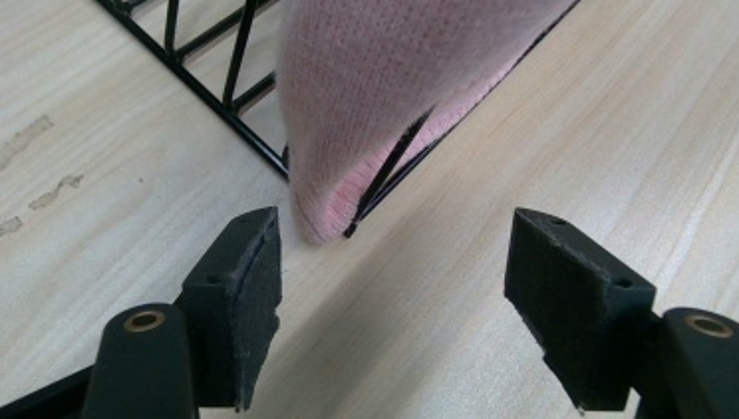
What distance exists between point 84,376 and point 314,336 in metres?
0.09

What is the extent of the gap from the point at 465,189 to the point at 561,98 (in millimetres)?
63

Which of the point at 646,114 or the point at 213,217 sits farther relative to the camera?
the point at 646,114

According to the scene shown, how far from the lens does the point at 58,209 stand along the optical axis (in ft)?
0.48

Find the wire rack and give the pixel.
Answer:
[185,58]

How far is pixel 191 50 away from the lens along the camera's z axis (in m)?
0.17

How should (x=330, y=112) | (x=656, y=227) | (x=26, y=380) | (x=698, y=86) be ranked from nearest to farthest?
(x=330, y=112) < (x=26, y=380) < (x=656, y=227) < (x=698, y=86)

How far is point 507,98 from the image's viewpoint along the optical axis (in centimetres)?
18.4

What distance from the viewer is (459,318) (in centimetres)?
15.2

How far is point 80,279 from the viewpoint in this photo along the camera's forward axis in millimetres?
140

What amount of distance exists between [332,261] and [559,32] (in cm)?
14.8

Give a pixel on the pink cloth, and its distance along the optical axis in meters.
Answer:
[404, 64], 0.073 meters

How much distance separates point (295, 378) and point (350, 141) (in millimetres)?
85

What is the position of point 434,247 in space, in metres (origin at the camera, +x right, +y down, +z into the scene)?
(0.024, 0.014, 0.159)

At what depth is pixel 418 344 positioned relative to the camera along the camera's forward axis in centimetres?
14.7

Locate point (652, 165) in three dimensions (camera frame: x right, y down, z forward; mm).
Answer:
(117, -18, 181)

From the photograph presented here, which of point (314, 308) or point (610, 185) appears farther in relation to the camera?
point (610, 185)

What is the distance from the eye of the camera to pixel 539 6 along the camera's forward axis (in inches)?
2.59

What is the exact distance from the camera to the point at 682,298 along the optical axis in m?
0.16
